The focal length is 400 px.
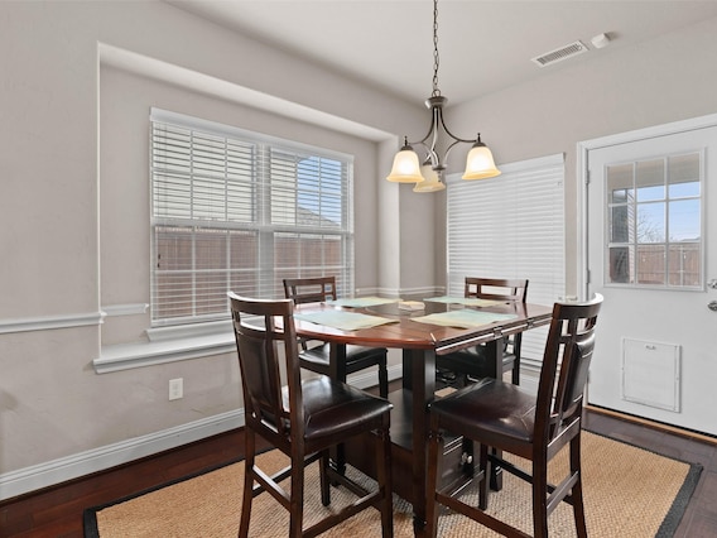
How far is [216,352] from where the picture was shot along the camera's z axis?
273 centimetres

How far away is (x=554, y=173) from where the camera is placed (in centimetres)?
340

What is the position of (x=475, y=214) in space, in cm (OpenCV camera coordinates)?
(117, -55, 400)

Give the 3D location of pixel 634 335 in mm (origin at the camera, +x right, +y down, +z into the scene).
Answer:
(2062, 495, 2975)

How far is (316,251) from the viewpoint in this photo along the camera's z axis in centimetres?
369

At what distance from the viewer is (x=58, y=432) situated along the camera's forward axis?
213cm

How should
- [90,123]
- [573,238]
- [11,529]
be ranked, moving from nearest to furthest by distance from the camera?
[11,529] < [90,123] < [573,238]

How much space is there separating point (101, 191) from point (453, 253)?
3.11 metres

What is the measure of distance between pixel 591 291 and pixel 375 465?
233cm

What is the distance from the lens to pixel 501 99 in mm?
3708

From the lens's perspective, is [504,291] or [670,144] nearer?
[670,144]

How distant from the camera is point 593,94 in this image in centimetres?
313

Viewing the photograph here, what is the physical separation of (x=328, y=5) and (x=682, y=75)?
8.02 feet

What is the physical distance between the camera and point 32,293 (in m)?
2.07

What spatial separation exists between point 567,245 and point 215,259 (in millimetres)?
2838

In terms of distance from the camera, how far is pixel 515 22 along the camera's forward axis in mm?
2653

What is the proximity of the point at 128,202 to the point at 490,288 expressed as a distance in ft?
10.3

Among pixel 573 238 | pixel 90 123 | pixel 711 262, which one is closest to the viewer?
pixel 90 123

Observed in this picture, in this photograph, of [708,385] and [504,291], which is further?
[504,291]

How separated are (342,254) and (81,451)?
97.0 inches

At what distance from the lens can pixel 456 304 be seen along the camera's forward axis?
2422mm

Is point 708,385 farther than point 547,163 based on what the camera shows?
No

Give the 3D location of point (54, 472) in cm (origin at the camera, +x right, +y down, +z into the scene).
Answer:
(-160, 108, 212)
